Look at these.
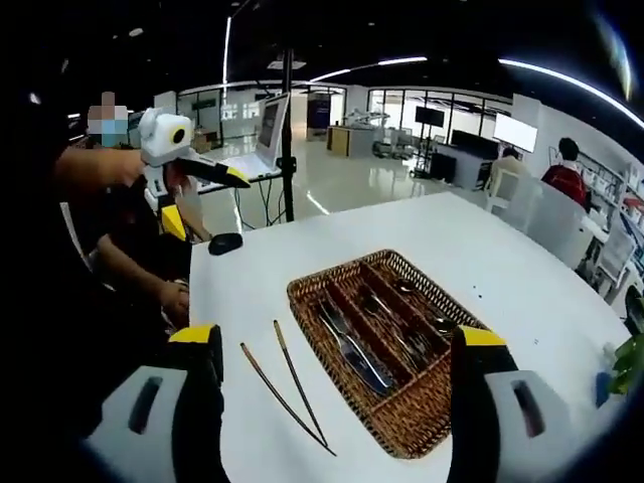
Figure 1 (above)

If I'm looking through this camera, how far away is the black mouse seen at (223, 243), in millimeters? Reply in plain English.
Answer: The black mouse seen at (223, 243) sits 507mm from the camera.
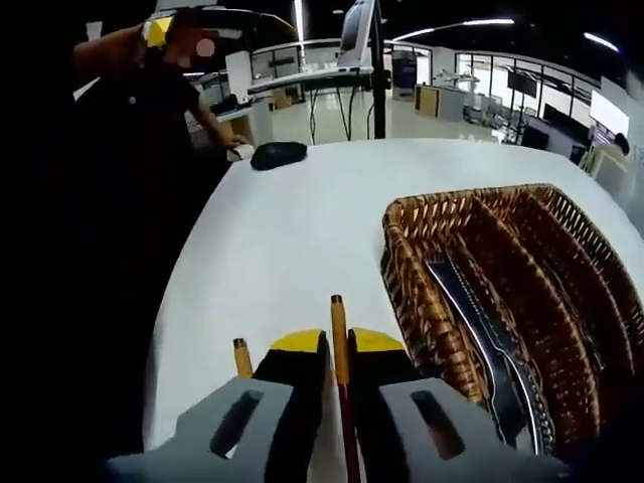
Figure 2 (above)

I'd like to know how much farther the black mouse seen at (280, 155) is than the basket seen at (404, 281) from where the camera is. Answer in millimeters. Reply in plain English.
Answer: The extra depth of the black mouse seen at (280, 155) over the basket seen at (404, 281) is 214mm.
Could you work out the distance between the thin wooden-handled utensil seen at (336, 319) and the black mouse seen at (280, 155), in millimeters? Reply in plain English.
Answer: Measured in 3D, the distance from the thin wooden-handled utensil seen at (336, 319) to the black mouse seen at (280, 155) is 294mm.
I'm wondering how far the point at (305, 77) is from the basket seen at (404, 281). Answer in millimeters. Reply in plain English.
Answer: Taking depth into account, the basket seen at (404, 281) and the point at (305, 77) are 427mm apart.
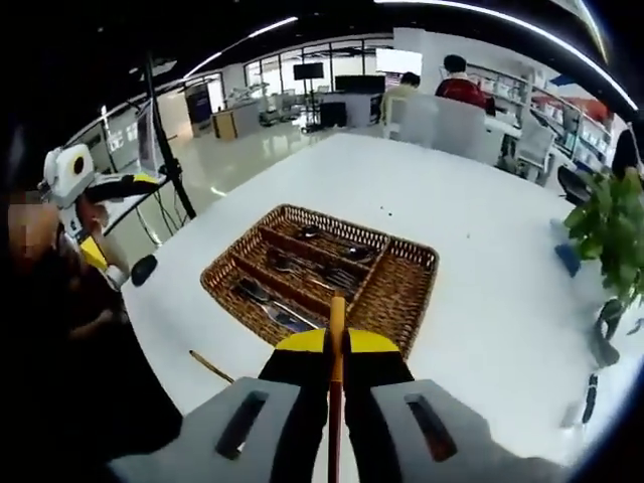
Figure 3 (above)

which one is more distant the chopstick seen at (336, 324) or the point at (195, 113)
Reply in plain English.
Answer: Of the chopstick seen at (336, 324) and the point at (195, 113), the one with the larger depth is the point at (195, 113).
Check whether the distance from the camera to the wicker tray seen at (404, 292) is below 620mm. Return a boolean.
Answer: True
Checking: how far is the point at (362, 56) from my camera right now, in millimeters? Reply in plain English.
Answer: The scene depth at the point at (362, 56) is 3931mm.
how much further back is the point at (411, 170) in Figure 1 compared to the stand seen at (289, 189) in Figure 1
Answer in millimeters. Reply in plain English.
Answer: The front-to-back separation from the stand seen at (289, 189) in Figure 1 back to the point at (411, 170) in Figure 1 is 3649mm.
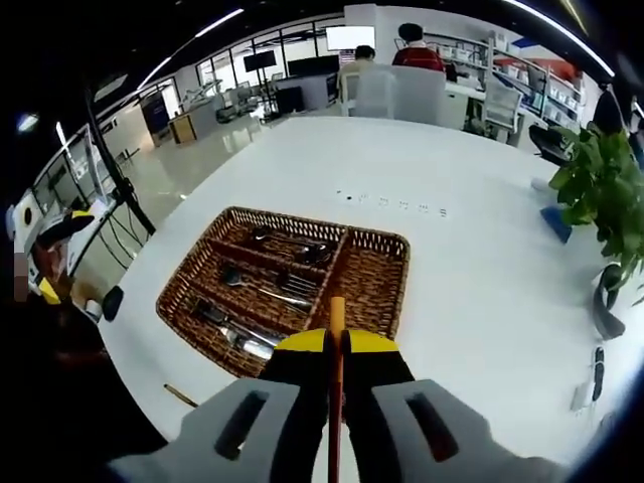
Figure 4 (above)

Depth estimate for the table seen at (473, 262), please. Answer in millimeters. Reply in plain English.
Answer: From where the picture was taken, the table seen at (473, 262) is about 324mm away.
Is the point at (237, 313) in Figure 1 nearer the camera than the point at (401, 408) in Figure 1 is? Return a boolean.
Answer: False
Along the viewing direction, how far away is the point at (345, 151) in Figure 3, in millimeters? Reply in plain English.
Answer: Relative to the camera, the point at (345, 151) in Figure 3 sits at a depth of 839mm.
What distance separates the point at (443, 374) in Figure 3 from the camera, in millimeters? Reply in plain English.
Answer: The depth of the point at (443, 374) in Figure 3 is 227mm.
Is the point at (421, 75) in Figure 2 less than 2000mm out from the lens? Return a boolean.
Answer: False
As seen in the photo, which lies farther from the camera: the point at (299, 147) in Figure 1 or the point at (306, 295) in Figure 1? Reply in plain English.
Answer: Of the pair the point at (299, 147) in Figure 1 and the point at (306, 295) in Figure 1, the one farther out is the point at (299, 147) in Figure 1.
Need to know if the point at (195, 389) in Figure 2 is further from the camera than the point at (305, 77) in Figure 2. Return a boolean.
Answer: False
